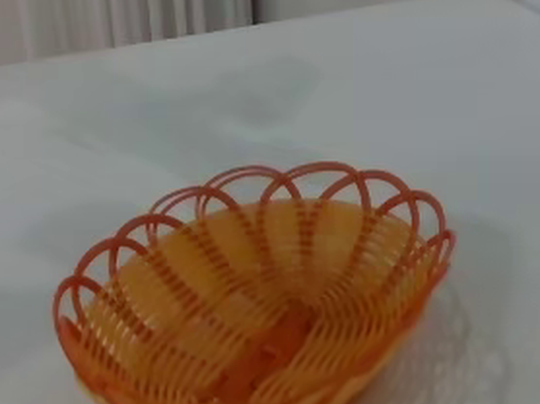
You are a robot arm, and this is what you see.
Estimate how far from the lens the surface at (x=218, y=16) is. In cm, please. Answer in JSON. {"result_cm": 134}
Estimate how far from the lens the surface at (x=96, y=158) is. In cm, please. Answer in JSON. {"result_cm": 67}
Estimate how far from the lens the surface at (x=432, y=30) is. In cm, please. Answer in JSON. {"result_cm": 84}
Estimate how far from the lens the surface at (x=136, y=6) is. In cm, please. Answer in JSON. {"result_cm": 129}
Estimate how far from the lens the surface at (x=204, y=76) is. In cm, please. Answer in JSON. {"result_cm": 78}
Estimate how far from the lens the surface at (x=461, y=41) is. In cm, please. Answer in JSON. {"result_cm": 81}
